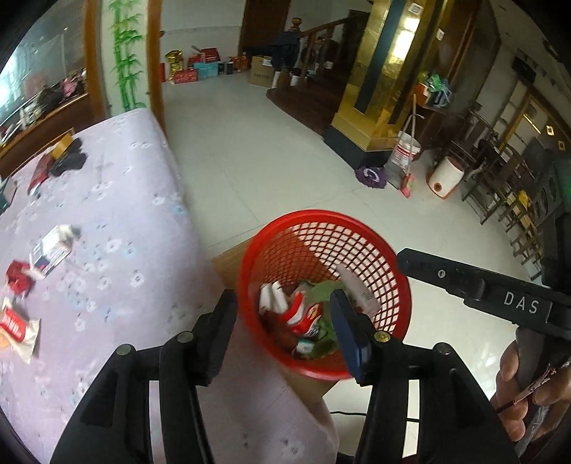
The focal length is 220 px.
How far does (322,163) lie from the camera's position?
1.723m

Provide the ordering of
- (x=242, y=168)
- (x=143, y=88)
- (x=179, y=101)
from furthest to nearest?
(x=179, y=101), (x=242, y=168), (x=143, y=88)

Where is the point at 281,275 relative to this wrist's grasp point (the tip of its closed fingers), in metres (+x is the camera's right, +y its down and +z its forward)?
(-0.003, 0.025, 0.207)

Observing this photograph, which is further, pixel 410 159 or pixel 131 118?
pixel 410 159

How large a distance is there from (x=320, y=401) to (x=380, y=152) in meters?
1.923

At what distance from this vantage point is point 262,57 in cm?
245.5

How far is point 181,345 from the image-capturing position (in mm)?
70

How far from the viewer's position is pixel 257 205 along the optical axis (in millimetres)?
1337

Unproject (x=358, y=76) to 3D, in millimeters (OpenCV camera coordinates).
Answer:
(582, -1268, 1311)

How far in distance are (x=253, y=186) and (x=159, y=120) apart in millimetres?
797

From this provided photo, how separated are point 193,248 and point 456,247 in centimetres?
203.1

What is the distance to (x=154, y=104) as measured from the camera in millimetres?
649

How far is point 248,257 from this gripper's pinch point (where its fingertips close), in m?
0.105

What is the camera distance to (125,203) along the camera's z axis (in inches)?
10.73

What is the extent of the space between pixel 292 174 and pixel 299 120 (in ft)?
3.258

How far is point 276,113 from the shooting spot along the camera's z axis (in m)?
2.193

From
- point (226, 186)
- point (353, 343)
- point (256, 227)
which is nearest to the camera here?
point (353, 343)

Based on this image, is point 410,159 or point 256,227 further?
point 410,159

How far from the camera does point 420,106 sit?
135.8cm

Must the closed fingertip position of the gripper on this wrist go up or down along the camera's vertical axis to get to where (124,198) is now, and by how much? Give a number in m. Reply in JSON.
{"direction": "up", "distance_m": 0.096}

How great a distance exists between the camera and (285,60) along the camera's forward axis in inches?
80.08

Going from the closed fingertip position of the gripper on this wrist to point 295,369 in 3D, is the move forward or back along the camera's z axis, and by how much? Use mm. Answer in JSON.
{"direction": "forward", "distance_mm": 38}

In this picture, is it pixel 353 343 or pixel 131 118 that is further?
pixel 131 118

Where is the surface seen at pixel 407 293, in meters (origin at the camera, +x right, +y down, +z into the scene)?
(0.153, 0.070, 0.235)

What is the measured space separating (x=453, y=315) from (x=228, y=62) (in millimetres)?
4653

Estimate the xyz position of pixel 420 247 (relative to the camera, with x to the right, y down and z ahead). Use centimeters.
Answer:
(99.8, 7.7, 137.8)

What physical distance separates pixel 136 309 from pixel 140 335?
0.030 metres
